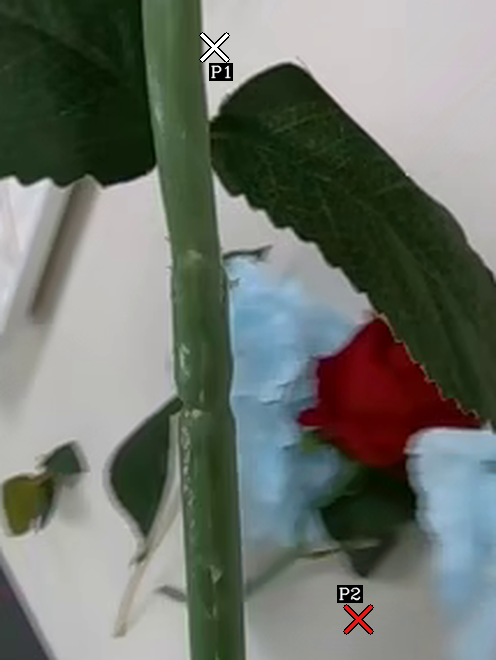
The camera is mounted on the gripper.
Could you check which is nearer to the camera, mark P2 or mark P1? Mark P2
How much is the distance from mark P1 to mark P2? ~421 mm
